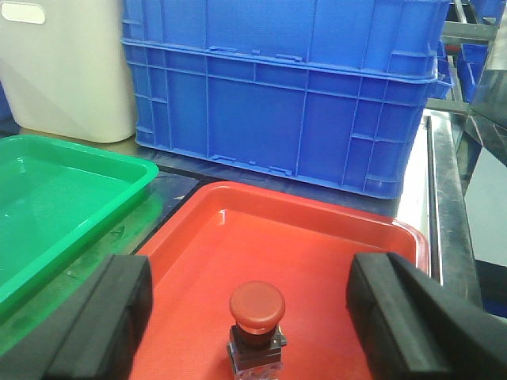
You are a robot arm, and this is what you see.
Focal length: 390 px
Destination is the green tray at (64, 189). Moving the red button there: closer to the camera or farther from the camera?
farther
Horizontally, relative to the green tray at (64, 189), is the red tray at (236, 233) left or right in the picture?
right
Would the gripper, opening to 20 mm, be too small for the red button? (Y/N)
Y
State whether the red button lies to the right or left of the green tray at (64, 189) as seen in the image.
right
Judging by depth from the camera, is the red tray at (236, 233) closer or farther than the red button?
farther
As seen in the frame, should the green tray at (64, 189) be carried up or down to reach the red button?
down
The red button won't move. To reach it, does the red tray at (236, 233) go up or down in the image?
down
